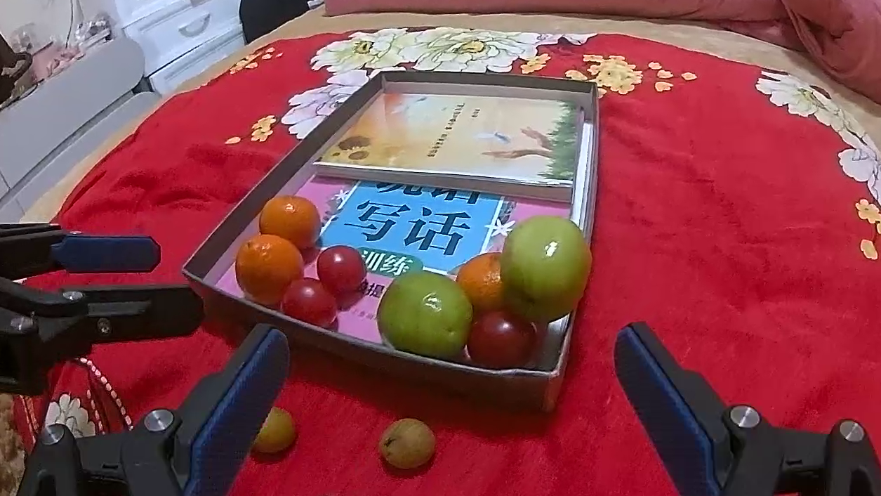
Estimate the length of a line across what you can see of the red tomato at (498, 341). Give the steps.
True size ≈ 2.8 cm
Edge pixels: (470, 332), (532, 352)
Apparent size = √((532 − 470)² + (352 − 332)²) = 65 px
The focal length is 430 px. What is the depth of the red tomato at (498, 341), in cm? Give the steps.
Distance from the camera = focal length × true size / apparent size = 430 × 2.8 / 65 = 18.5 cm
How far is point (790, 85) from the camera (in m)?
0.364
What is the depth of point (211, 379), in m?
0.081
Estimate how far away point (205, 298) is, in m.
0.232
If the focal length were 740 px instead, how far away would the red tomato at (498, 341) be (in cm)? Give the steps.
Distance from the camera = focal length × true size / apparent size = 740 × 2.8 / 65 = 31.9 cm
